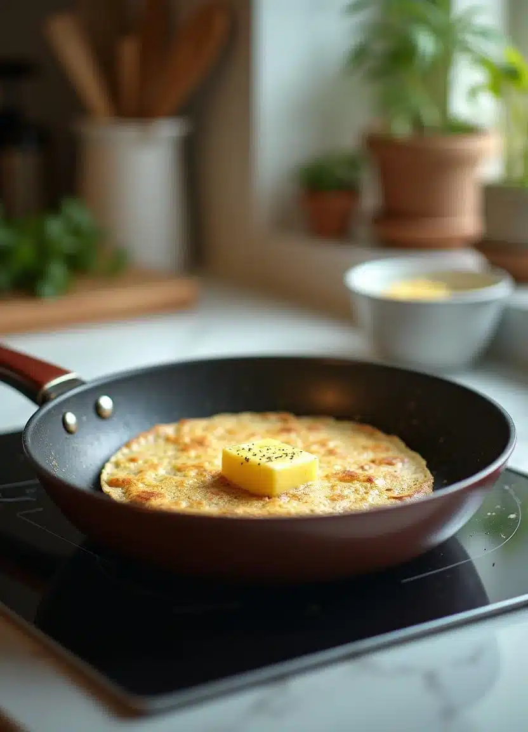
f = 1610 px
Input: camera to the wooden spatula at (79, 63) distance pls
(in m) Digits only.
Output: 1.647
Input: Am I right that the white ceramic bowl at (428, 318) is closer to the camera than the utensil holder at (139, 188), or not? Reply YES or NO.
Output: YES
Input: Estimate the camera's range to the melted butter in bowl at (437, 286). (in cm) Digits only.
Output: 140.5
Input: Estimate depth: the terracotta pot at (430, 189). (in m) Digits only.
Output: 1.529
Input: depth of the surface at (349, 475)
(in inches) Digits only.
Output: 41.0
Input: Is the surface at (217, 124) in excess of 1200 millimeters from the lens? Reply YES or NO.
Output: YES
